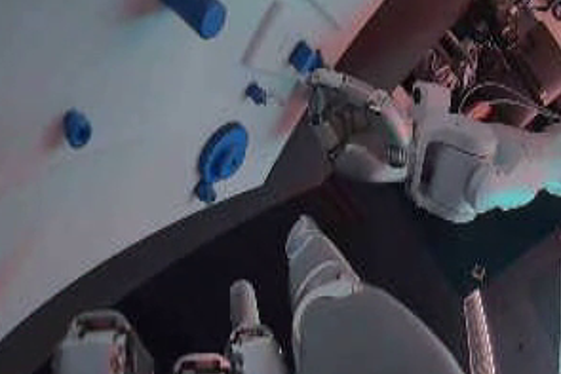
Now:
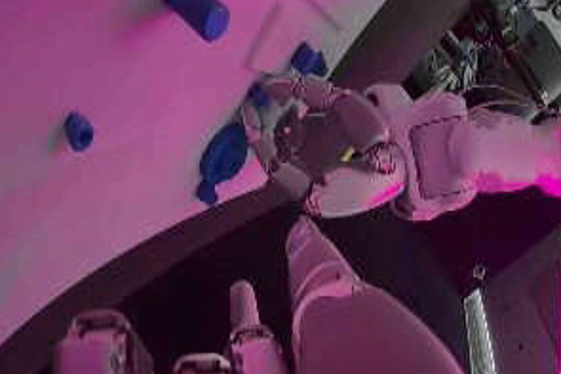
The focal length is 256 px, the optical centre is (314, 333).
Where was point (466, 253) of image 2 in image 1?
[466, 253]
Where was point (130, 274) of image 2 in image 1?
[129, 272]
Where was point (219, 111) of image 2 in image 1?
[217, 108]
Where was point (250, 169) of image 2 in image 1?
[248, 168]
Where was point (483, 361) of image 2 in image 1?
[483, 364]
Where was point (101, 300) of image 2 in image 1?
[101, 299]
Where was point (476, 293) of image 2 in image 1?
[475, 293]
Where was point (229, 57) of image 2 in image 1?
[226, 55]
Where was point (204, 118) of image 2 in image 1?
[203, 116]
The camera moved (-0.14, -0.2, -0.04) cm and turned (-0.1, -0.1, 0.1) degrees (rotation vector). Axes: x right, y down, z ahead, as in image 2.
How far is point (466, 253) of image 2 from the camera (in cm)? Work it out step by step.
Match in image 1: (466, 253)
Lens distortion: too large to triangulate
Depth by eye ≈ 270.1 cm
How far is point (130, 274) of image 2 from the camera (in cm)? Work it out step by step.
Match in image 1: (129, 272)
Lens distortion: too large to triangulate
Depth by eye ≈ 25.4 cm
